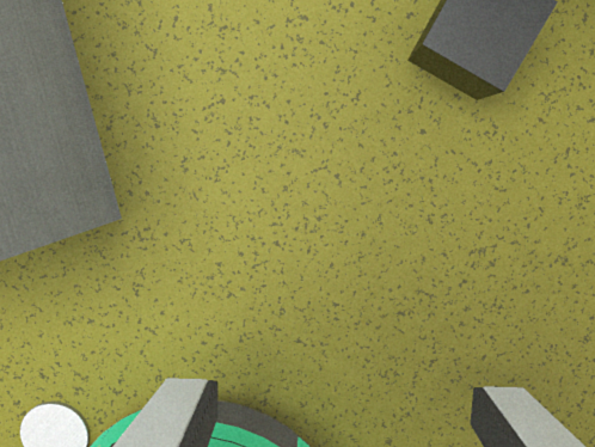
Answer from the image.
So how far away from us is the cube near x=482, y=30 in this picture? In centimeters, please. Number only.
11.4
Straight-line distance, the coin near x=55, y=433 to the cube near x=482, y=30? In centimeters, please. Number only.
15.9
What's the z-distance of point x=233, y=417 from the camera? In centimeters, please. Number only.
13.9
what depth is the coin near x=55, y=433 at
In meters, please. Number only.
0.154
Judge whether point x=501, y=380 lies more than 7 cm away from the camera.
yes
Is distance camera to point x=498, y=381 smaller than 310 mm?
yes
